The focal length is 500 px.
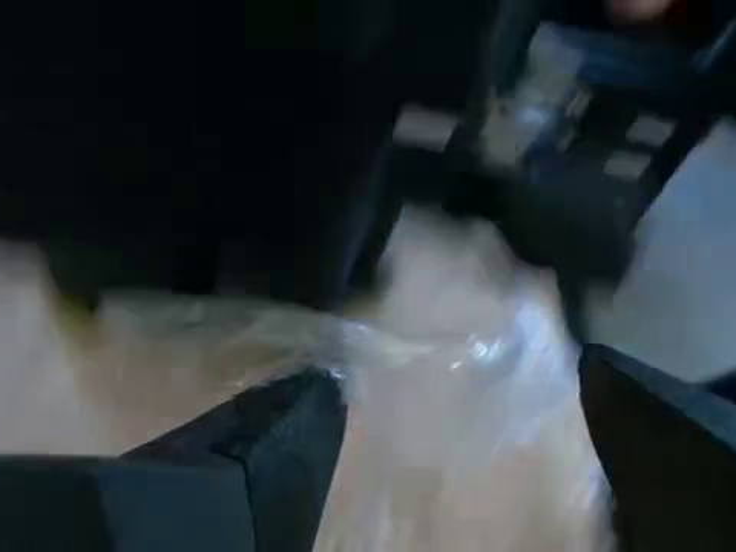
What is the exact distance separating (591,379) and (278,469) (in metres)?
0.07

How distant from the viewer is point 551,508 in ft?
0.72

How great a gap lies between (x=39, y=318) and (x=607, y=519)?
0.29 metres

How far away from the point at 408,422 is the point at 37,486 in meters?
0.21

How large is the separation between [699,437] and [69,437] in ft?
0.78

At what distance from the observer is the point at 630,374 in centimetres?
8.1

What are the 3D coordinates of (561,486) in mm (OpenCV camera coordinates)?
(92, 100, 226)

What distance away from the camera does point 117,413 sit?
230mm

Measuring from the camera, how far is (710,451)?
6.0 cm

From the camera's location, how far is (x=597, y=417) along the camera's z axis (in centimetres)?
9.5

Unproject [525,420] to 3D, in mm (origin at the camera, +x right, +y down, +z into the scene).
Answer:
(81, 75, 247)

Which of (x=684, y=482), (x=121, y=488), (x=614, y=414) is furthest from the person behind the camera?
(x=614, y=414)

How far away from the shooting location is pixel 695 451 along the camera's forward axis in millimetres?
63

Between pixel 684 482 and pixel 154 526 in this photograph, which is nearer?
pixel 154 526

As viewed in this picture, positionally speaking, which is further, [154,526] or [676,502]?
[676,502]

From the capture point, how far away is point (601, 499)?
22.2 cm

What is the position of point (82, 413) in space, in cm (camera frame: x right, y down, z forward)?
(-12.4, 6.0, 22.9)

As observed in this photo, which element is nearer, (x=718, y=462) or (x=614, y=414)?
(x=718, y=462)

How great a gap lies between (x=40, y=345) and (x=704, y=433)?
273mm

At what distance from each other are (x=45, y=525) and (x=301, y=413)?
0.04m

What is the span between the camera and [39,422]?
0.737 feet

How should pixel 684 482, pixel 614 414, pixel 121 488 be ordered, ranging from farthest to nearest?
1. pixel 614 414
2. pixel 684 482
3. pixel 121 488

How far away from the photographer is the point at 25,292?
269mm
